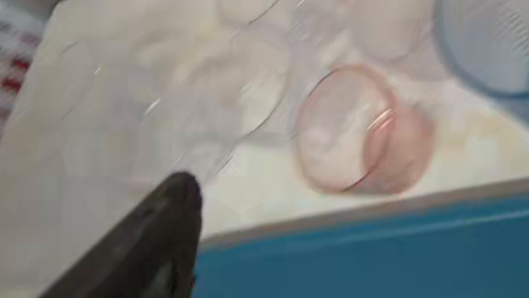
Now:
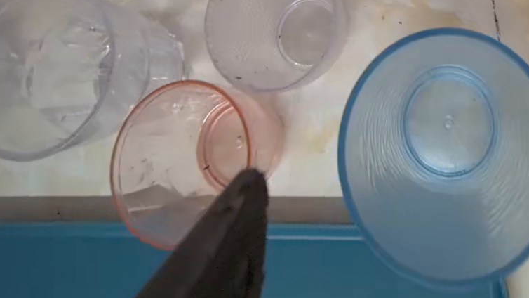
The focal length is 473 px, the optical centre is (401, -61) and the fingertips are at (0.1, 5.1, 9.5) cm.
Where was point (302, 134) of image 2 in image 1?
[446, 135]
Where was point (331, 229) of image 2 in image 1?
[471, 209]
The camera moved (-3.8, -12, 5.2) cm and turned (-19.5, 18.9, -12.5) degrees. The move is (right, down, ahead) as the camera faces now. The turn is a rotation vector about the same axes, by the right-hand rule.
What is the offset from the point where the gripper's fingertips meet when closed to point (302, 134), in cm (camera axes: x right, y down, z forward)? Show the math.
In image 1: (446, 135)
Lens distortion: small
Corrected for the turn = (446, 135) rotated by (19.5, -18.9, 12.5) degrees = (265, -45)
Shift in y = -45 - 134 = -179 px
Pixels from centre = -45 - (-61) = 16 px
Depth = (focal length × move down - pixels from centre × move ahead) / shift = (473 × (-12) - 16 × 5.2) / (-179) = (-5676 - 83.2) / (-179) = -5759.2 / (-179) = 32.2 cm
Right of the camera ≈ -6.7 cm
Down from the camera ≈ 12.4 cm
Offset = (right, down, depth) - fingertips = (-6.7, 12.4, 32.2) - (0.1, 5.1, 9.5) = (-6.8, 7.3, 22.7) cm
Between the fingers? no
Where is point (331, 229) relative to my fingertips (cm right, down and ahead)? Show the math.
In image 1: (471, 209)
Lens distortion: small
Corrected for the turn = (471, 209) rotated by (19.5, -18.9, 12.5) degrees = (276, 19)
Shift in y = 19 - 229 = -210 px
Pixels from centre = 19 - (-61) = 80 px
Depth = (focal length × move down - pixels from centre × move ahead) / shift = (473 × (-12) - 80 × 5.2) / (-210) = (-5676 - 416) / (-210) = -6092 / (-210) = 29.0 cm
Right of the camera ≈ -4.3 cm
Down from the camera ≈ 16.6 cm
Offset = (right, down, depth) - fingertips = (-4.3, 16.6, 29.0) - (0.1, 5.1, 9.5) = (-4.4, 11.5, 19.5) cm
Between the fingers? no
